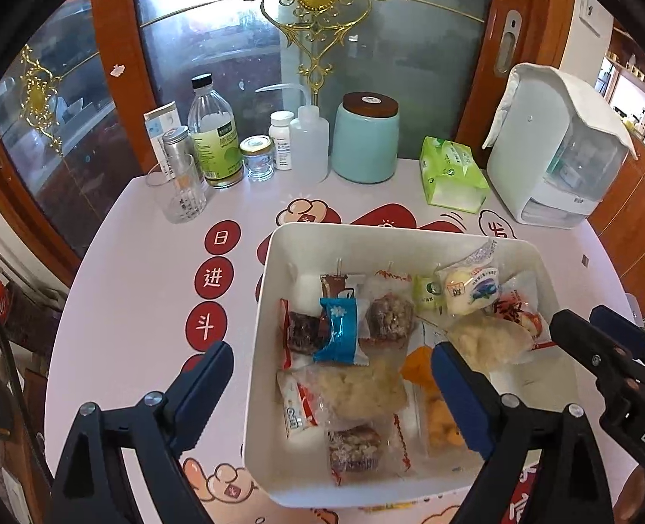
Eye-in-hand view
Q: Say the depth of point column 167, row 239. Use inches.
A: Point column 167, row 239 sits about 14.3 inches away.
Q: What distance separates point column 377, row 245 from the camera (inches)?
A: About 10.8 inches.
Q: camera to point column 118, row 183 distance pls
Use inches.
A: That's 22.0 inches.
